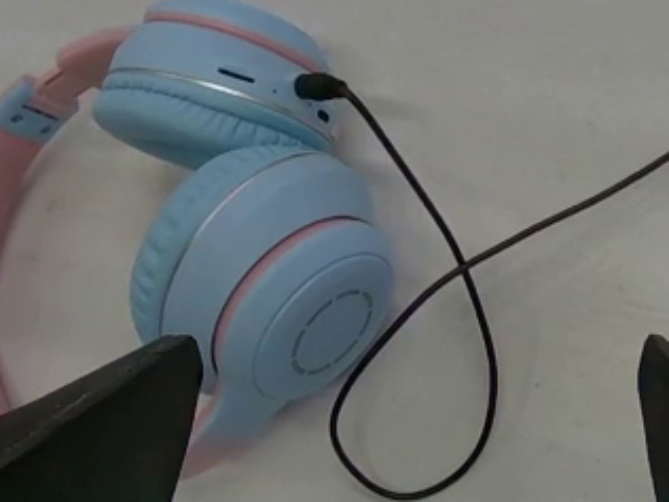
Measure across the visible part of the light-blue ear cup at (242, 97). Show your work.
Real size ≈ 7.6 cm
Edge pixels: (119, 48), (333, 133)
Size in the image = √((333 - 119)² + (133 - 48)²) = 230 px
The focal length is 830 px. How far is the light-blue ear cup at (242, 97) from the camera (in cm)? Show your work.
Depth = focal length · real size / size in the image = 830 · 7.6 / 230 = 27.4 cm
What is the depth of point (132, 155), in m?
0.356
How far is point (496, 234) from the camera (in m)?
0.302
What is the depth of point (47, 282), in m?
0.352
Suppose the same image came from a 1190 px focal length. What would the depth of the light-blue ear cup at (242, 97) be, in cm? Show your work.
Depth = focal length · real size / size in the image = 1190 · 7.6 / 230 = 39.3 cm
